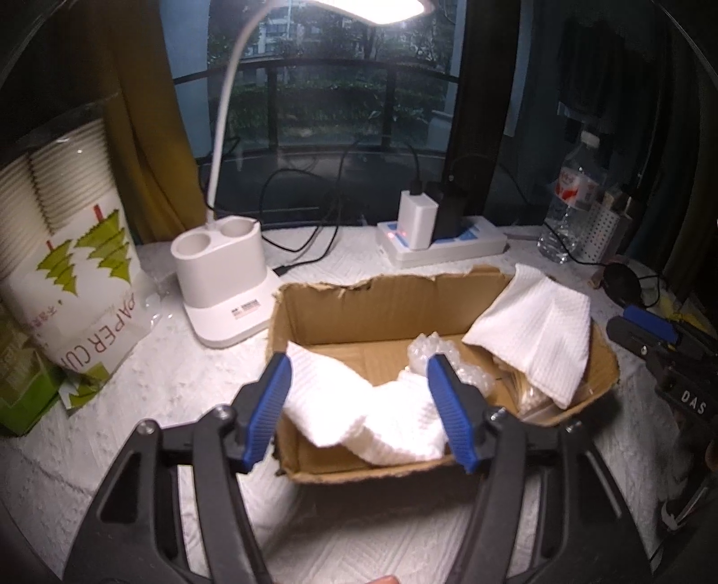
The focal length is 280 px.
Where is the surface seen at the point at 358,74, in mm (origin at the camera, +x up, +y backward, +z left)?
(329, -326, -2)

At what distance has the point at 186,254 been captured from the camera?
21.8cm

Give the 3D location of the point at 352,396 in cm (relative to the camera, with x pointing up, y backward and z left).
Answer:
(-6.7, -16.3, 0.3)

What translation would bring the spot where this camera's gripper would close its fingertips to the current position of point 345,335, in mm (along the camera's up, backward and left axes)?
(-2, -92, 9)

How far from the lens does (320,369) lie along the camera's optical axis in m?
0.183

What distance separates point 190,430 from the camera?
0.066 meters

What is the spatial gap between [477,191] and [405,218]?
0.227 m

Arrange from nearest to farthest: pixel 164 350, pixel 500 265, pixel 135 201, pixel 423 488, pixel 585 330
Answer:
pixel 423 488 < pixel 585 330 < pixel 164 350 < pixel 135 201 < pixel 500 265

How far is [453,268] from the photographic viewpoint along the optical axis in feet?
1.094

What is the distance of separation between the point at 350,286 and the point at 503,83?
0.426 metres

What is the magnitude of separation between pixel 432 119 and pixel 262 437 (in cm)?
50.0

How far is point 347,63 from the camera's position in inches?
12.18

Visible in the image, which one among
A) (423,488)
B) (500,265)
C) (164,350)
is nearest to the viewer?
(423,488)

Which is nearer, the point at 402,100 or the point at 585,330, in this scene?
the point at 585,330

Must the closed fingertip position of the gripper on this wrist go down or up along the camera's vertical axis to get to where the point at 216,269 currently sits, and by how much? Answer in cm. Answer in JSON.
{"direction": "up", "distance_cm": 5.3}

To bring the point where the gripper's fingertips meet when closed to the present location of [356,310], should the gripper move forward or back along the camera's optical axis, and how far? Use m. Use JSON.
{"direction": "forward", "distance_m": 0.077}

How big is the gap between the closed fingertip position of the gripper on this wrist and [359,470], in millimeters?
87

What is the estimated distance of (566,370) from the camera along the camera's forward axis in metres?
0.164

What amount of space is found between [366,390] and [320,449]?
5.3cm

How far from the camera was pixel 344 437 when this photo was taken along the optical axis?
0.455 ft

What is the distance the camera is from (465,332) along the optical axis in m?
0.247

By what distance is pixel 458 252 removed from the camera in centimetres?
33.9

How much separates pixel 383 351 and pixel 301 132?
1.131 ft

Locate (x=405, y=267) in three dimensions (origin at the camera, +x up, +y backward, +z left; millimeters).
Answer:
(27, -326, -59)

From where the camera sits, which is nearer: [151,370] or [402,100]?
[151,370]

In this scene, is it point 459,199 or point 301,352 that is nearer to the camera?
point 301,352

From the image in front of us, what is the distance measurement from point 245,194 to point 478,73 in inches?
16.83
